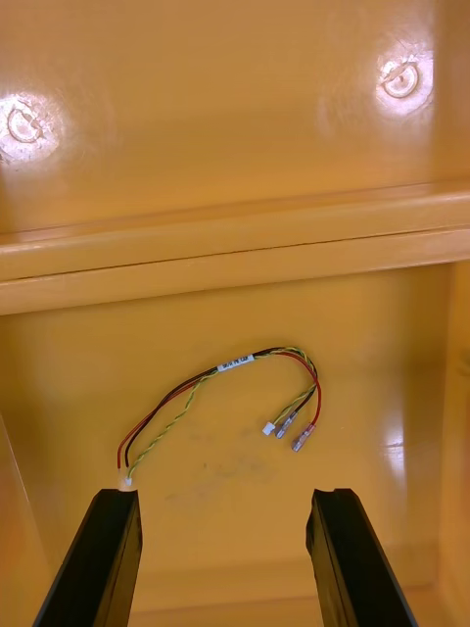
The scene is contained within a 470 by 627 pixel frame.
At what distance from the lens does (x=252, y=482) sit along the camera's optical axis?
27.5cm

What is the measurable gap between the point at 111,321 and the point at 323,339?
13.5cm

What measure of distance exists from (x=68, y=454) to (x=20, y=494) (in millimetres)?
49

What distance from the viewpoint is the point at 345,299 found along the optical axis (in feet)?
0.790

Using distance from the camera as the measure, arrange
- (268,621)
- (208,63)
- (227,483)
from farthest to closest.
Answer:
(268,621) > (227,483) > (208,63)

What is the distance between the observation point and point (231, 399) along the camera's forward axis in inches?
10.11

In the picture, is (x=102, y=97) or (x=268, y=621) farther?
(x=268, y=621)

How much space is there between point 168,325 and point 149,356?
24mm

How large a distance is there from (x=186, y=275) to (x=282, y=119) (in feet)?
0.363

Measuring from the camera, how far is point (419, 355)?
25.2 centimetres

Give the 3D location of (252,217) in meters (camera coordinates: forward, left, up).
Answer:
(0.166, -0.011, 0.041)

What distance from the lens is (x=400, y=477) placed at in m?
0.277

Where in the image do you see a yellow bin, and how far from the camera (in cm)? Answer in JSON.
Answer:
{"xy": [69, 362], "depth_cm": 24.8}

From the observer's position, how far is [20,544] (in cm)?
26.9

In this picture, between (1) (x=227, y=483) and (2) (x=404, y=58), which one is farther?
(1) (x=227, y=483)

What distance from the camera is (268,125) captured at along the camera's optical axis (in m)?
0.213

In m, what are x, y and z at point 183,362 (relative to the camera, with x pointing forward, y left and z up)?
(0.249, 0.028, -0.032)

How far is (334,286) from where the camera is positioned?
0.239 m
